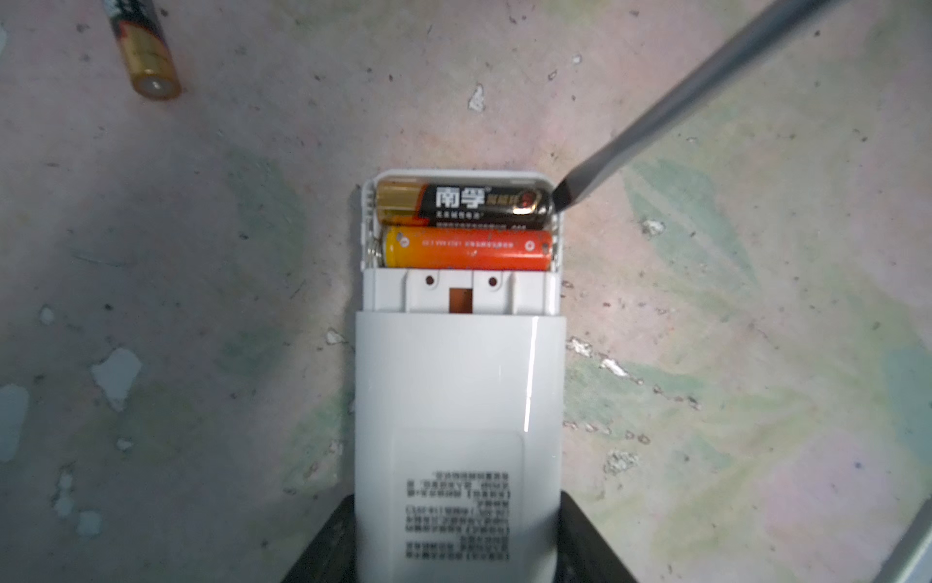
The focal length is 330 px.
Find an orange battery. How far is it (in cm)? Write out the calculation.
Pixel: (415, 248)
Edge pixels: (383, 246), (553, 252)
Span in the image = sqrt((553 - 383)**2 + (252 - 246)**2) = 170 px
Real span ~ 4.3 cm
Distance from the camera = focal length * real span / span in the image = 330 * 4.3 / 170 = 8.3 cm
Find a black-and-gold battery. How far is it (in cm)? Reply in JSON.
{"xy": [134, 21], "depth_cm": 8.4}
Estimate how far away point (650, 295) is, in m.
0.10
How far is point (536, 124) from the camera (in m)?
0.10
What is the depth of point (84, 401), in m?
0.10
